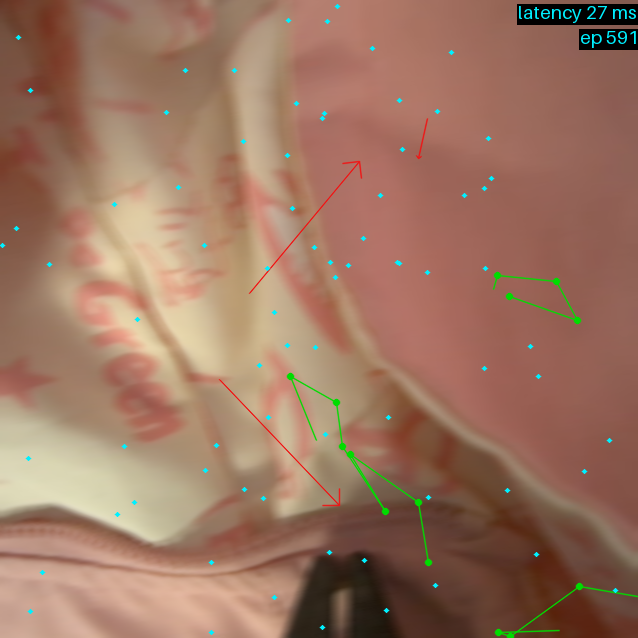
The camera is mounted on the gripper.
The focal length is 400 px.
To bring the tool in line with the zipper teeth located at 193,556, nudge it left.
